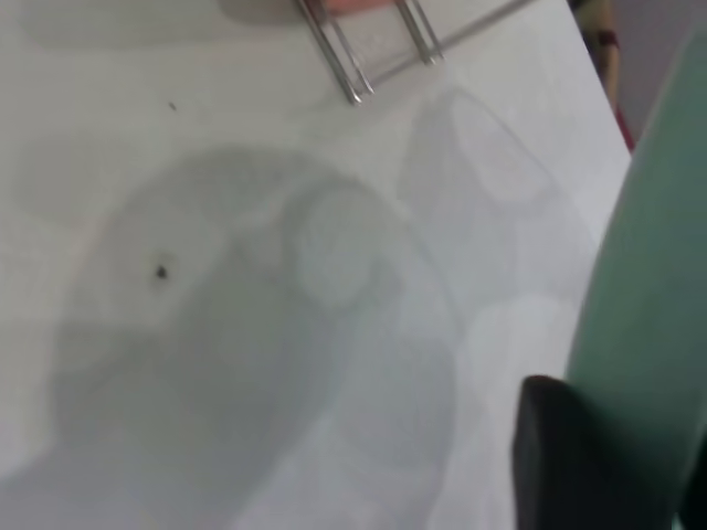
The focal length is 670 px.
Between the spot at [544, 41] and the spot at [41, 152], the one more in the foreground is the spot at [41, 152].
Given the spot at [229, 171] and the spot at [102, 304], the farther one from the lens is the spot at [229, 171].
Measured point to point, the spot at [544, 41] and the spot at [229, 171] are 0.370 metres apart.
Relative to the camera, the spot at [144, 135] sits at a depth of 0.236 metres.
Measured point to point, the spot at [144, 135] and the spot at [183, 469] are 0.114 metres apart.
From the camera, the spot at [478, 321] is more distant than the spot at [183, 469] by 0.164 metres.
